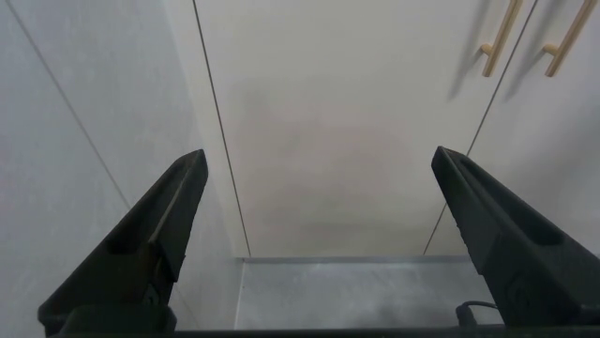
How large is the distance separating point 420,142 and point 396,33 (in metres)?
0.178

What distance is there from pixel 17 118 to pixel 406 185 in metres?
0.510

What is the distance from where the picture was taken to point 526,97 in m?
0.409

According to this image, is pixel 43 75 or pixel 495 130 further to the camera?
pixel 495 130

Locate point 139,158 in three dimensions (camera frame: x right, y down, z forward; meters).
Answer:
(-0.139, -0.013, 0.263)

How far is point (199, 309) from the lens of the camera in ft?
1.505

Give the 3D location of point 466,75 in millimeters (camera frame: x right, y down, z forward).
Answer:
(218, -128, 394)

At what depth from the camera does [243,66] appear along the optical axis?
1.266ft

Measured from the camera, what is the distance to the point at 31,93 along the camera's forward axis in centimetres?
15.9

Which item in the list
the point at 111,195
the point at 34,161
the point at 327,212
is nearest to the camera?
the point at 34,161

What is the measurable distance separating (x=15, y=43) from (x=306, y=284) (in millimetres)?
721

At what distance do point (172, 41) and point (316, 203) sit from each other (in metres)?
0.350

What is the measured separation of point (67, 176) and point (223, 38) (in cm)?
24.7

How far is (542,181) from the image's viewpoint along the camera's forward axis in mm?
519

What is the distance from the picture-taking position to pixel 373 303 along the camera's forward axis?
0.736 meters

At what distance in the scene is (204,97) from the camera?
41.6 cm

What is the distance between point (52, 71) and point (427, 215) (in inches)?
23.57

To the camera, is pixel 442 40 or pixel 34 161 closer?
pixel 34 161

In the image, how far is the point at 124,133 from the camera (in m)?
0.241

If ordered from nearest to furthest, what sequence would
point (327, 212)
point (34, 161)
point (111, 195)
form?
point (34, 161), point (111, 195), point (327, 212)

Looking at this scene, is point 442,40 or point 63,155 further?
point 442,40

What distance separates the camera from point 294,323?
699 millimetres

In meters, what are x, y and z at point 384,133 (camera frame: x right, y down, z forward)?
(0.128, -0.060, 0.459)
